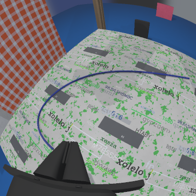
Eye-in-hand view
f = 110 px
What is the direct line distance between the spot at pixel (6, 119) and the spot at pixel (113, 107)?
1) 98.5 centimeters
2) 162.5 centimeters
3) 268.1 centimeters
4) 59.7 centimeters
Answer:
1) 98.5 centimeters
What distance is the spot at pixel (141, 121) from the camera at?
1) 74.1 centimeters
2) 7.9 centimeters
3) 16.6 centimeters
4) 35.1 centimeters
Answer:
3) 16.6 centimeters
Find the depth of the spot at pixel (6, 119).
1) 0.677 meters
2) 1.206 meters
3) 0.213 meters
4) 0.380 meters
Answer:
1) 0.677 meters
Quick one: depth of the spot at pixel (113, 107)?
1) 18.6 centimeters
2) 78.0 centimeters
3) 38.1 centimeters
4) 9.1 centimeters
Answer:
1) 18.6 centimeters
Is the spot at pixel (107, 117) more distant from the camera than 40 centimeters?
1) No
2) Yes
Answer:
1) No
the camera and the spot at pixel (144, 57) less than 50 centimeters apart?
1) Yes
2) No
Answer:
1) Yes
